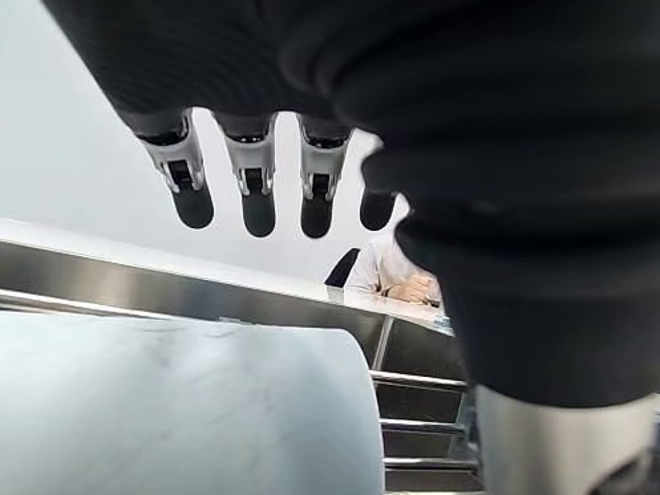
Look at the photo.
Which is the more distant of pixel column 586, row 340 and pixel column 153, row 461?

That would be pixel column 153, row 461.

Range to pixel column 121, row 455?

Roughly 3.7 in.

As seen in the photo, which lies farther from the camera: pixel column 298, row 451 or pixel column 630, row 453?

Pixel column 298, row 451.

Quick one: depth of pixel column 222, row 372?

I'd say 4.5 in.

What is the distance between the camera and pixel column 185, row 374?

Roughly 4.4 in.

